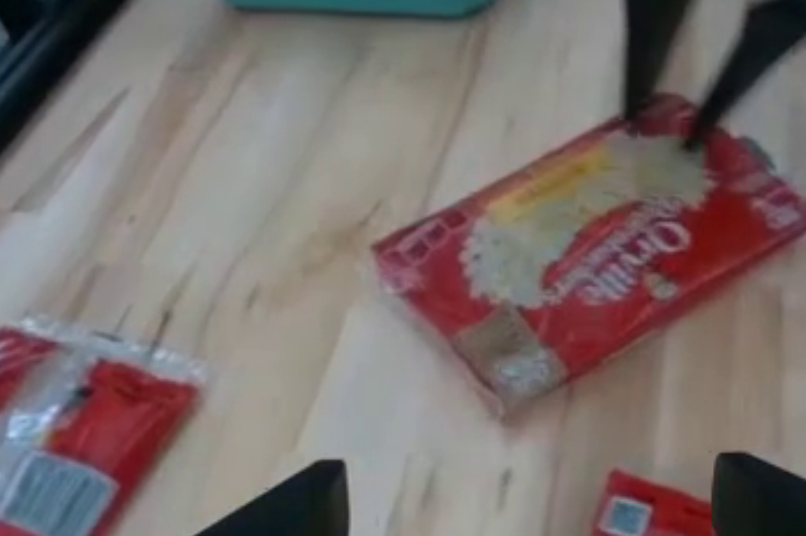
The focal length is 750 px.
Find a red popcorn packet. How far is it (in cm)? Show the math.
Location: (583, 250)
Endpoints: (437, 329), (763, 159)
Apparent size = sqrt((763 - 437)^2 + (329 - 159)^2) = 368 px
Real size ≈ 15.9 cm
Distance from the camera = focal length * real size / apparent size = 750 * 15.9 / 368 = 32.4 cm
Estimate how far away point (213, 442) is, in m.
0.291
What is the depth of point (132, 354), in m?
0.315
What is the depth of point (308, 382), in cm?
30.2
